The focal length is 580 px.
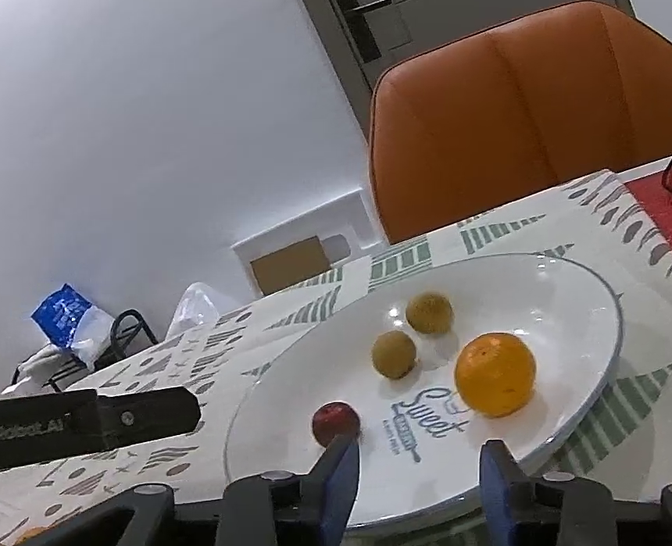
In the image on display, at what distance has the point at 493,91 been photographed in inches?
28.95

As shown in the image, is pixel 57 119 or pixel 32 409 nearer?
pixel 32 409

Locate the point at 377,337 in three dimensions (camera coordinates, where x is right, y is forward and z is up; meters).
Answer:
(0.024, 0.337, -0.037)

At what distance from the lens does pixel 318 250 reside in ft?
5.922

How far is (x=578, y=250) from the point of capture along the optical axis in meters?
0.369

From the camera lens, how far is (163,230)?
190.1 centimetres

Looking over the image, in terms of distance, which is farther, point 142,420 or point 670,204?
point 670,204

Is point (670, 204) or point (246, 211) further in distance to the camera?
point (246, 211)

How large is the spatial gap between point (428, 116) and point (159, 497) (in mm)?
701

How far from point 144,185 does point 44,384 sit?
0.873m

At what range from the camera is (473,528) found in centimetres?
21.2

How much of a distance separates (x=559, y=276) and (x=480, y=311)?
0.057m

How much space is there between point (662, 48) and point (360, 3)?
42.90 inches

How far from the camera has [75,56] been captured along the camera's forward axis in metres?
1.701

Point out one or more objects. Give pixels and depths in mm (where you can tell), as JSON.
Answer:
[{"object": "red fruit", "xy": [335, 421]}, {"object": "orange", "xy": [494, 374], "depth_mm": 253}, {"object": "printed blue lettering", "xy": [429, 413], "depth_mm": 289}]

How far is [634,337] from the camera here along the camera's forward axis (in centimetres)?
25.9

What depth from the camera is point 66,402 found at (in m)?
0.158

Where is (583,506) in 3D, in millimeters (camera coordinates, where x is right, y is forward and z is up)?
(37, 78, -36)
